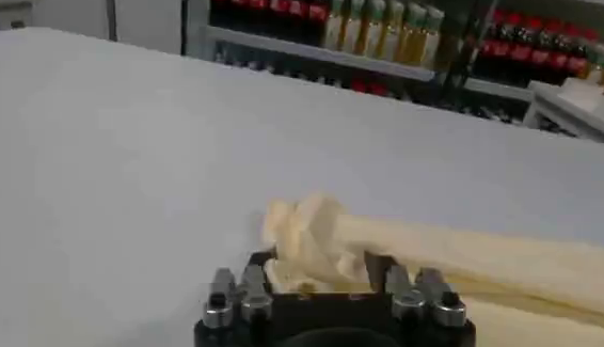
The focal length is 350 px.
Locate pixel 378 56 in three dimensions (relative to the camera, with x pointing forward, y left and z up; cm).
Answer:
(134.0, -29.0, 44.6)

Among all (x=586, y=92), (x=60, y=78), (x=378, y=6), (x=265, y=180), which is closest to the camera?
(x=265, y=180)

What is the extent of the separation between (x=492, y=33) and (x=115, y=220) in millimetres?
1420

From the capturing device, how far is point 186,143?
0.32 m

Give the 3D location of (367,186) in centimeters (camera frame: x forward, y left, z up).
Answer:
(31.0, -5.8, -1.1)

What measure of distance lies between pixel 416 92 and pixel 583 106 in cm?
62.4

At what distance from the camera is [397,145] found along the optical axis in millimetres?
396

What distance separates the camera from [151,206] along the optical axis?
23.8cm

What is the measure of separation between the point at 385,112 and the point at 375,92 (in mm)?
937

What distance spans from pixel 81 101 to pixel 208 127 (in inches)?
5.16

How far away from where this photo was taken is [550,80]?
4.334ft

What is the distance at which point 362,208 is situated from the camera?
0.912ft

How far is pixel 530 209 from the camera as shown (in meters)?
0.32

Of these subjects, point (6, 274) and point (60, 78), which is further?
point (60, 78)

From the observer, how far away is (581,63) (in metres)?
1.29

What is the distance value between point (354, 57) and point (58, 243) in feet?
4.09

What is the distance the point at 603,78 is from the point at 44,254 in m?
1.38

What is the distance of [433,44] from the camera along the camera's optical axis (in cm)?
127.9

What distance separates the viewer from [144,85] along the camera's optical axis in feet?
1.36

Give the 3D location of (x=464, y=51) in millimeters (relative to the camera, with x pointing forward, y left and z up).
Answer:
(1203, -557, 417)

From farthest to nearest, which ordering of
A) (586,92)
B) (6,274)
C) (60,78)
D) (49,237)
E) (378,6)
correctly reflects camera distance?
(378,6), (586,92), (60,78), (49,237), (6,274)

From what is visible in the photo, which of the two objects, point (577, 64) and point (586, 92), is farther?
point (577, 64)
